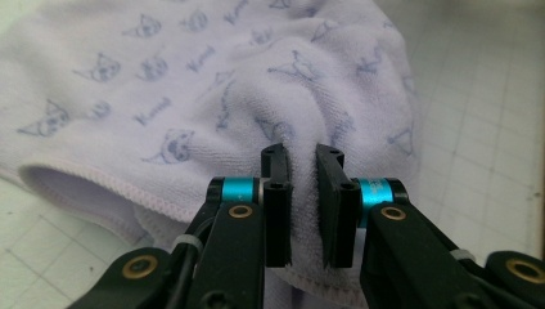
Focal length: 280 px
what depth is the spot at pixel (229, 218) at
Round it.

about 7 centimetres

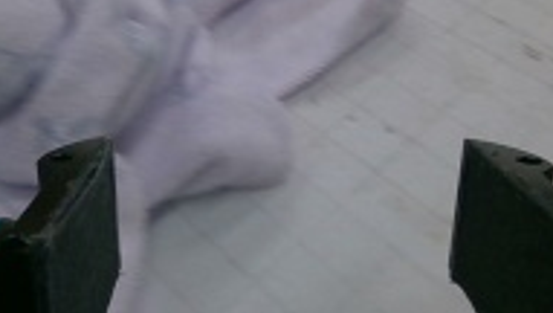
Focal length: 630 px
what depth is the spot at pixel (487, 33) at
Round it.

about 27 centimetres

